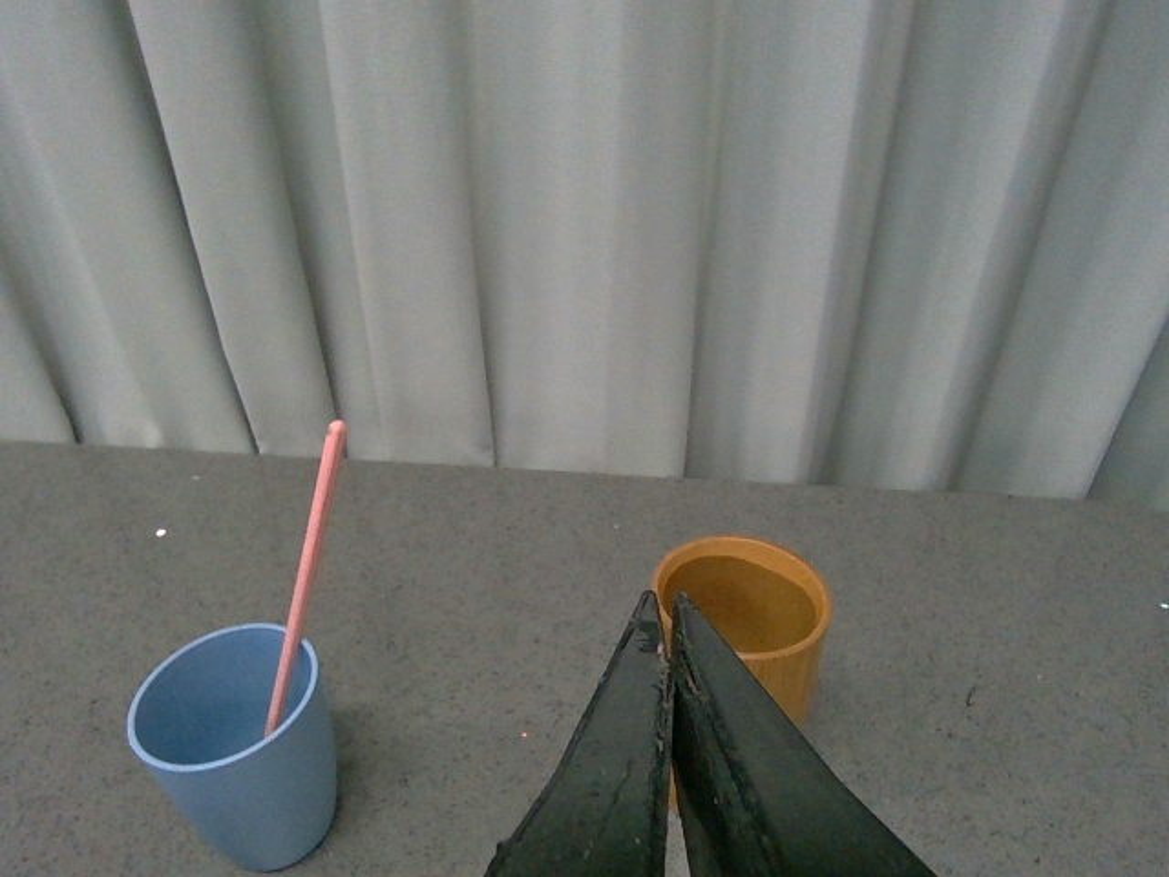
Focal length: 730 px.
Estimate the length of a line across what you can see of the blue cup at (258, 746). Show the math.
True size ≈ 11.4 cm
Opposite edges: (184, 648), (324, 832)
Size in pixels = √((324 - 184)² + (832 - 648)²) = 231 px
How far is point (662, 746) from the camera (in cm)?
7.3
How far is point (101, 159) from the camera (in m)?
0.533
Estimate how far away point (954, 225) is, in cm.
54.3
